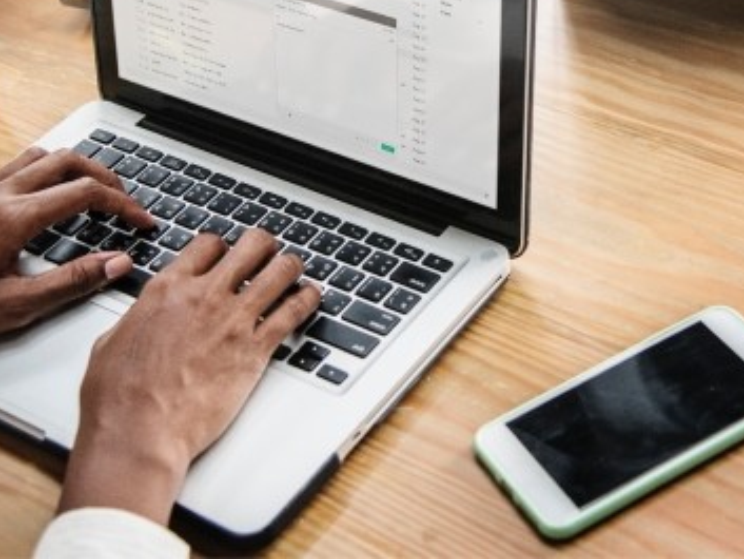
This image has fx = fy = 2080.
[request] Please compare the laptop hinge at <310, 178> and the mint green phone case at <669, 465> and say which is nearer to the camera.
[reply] The nearer one is the mint green phone case.
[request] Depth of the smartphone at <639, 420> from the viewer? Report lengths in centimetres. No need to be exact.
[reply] Close to 98cm.
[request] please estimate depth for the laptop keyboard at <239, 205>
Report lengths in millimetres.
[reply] About 1095mm.
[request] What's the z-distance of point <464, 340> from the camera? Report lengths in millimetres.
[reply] It's roughly 1041mm from the lens.
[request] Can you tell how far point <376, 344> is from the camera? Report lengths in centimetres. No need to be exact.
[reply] 101cm or so.
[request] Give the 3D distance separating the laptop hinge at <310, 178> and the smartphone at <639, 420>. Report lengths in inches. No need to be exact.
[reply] The distance is about 9in.
